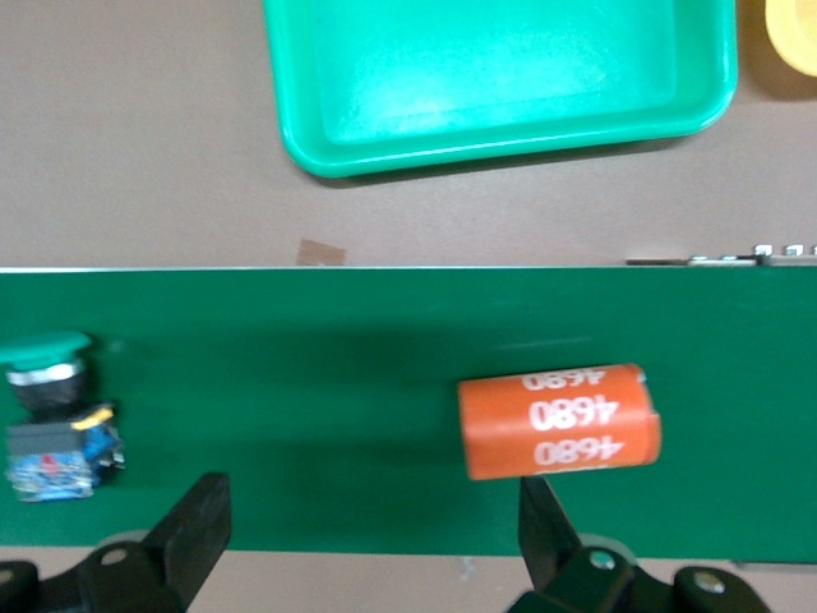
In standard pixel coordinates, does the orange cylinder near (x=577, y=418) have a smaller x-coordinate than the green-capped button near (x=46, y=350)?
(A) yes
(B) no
B
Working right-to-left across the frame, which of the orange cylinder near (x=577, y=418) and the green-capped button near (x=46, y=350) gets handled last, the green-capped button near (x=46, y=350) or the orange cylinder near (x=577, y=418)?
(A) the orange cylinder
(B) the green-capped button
B
